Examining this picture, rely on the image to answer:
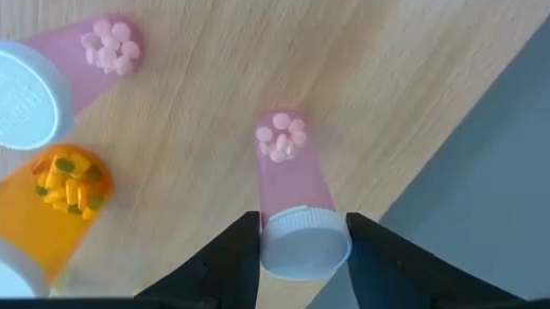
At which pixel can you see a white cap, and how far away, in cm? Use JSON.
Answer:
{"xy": [305, 245], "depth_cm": 9.4}

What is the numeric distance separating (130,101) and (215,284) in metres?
0.11

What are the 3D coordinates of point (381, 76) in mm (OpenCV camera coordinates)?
(42, -31, 137)

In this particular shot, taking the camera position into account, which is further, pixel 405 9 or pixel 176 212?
pixel 176 212

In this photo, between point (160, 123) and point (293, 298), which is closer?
point (160, 123)

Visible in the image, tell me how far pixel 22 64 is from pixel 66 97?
1.1cm

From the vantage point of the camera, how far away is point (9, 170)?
167 mm

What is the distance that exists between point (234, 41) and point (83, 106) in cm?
5.9

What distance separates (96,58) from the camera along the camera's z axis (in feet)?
0.41

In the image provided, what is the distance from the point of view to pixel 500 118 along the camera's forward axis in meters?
0.19

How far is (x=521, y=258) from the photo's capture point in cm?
24.1

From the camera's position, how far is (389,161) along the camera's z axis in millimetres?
156

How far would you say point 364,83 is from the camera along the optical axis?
13.8 cm

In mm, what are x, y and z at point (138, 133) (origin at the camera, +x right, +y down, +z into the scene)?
(-61, -9, 153)

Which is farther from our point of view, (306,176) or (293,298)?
(293,298)

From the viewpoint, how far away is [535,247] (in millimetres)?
236

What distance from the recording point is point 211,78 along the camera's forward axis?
140 millimetres

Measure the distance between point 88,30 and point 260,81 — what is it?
0.215 ft
